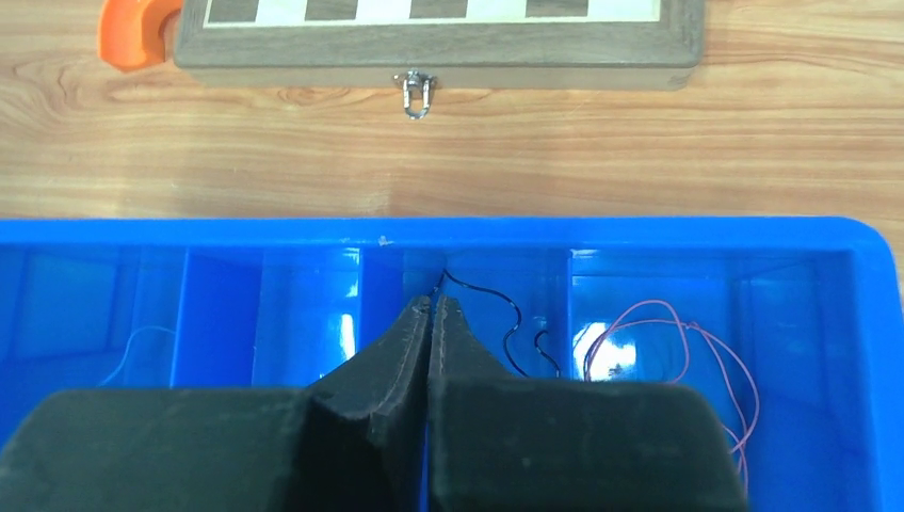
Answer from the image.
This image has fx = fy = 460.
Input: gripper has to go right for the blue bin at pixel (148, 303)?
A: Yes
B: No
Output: B
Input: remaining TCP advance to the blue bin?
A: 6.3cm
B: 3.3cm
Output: A
